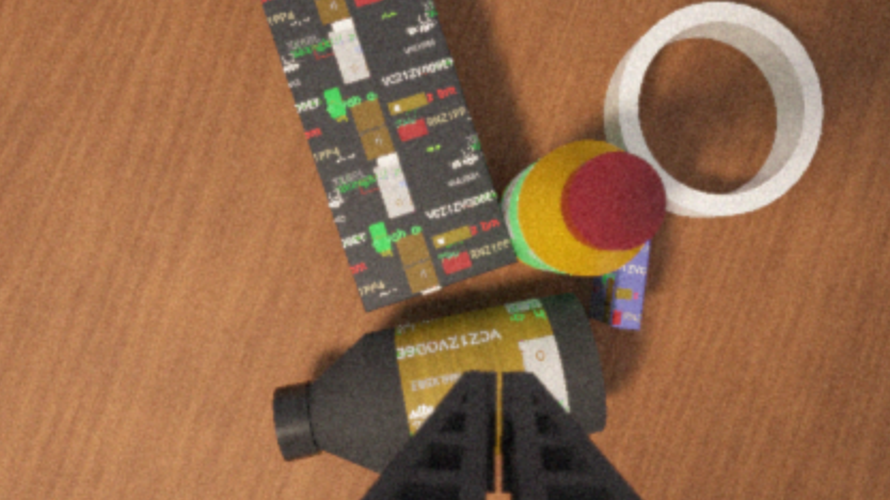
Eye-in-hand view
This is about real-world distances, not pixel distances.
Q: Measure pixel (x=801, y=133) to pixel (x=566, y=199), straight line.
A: ~15.7 cm
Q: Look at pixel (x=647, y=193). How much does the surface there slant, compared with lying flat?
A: ~0 deg
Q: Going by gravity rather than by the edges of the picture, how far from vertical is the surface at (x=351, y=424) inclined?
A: ~56 deg
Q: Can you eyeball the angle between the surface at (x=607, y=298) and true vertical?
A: ~1 deg
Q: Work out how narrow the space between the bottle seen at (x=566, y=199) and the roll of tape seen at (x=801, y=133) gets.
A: ~1.7 cm
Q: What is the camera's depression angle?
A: ~87 deg
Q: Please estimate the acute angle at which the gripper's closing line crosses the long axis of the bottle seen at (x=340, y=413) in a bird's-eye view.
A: ~12 deg
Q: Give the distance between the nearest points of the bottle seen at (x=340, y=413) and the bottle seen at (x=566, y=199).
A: ~0.9 cm
